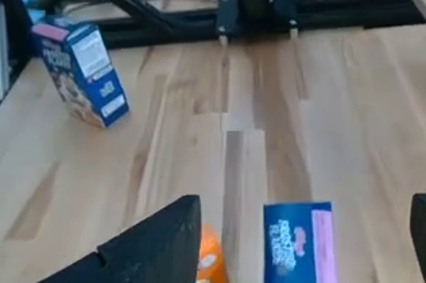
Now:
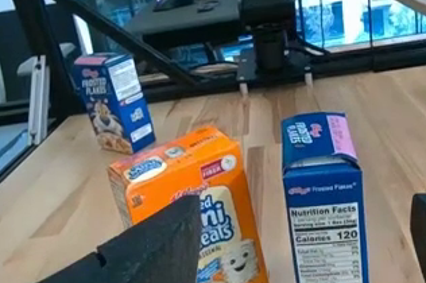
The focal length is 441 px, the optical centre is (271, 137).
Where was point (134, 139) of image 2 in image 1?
[105, 114]
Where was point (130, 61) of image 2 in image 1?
[95, 33]
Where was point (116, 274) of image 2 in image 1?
on the gripper
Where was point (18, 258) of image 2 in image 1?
out of view
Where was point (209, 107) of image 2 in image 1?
[185, 64]
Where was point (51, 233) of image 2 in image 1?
[26, 236]
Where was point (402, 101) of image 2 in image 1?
[390, 79]
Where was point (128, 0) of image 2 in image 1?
out of view
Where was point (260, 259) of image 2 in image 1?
out of view
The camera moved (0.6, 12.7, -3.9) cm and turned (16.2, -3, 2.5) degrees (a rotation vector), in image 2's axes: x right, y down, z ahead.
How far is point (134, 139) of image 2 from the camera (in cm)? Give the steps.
Match in image 1: (105, 114)
Lens distortion: small
Without the rotation = (105, 114) rotated by (-16.2, 3, -2.5) degrees = (129, 247)
Disparity in y = 247 − 139 = 108 px
Pixels from centre = 247 − 137 = 110 px
Depth = (focal length × move down − pixels from centre × move ahead) ÷ disparity = (441 × 12.7 − 110 × (-3.9)) ÷ 108 = (5600.7 − (-429)) ÷ 108 = 6029.7 ÷ 108 = 55.8 cm
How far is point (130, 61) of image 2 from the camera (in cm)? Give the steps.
Match in image 1: (95, 33)
Lens distortion: small
Without the rotation = (95, 33) rotated by (-16.2, 3, -2.5) degrees = (124, 167)
Disparity in y = 167 − 61 = 106 px
Pixels from centre = 167 − 137 = 30 px
Depth = (focal length × move down − pixels from centre × move ahead) ÷ disparity = (441 × 12.7 − 30 × (-3.9)) ÷ 106 = (5600.7 − (-117)) ÷ 106 = 5717.7 ÷ 106 = 53.9 cm
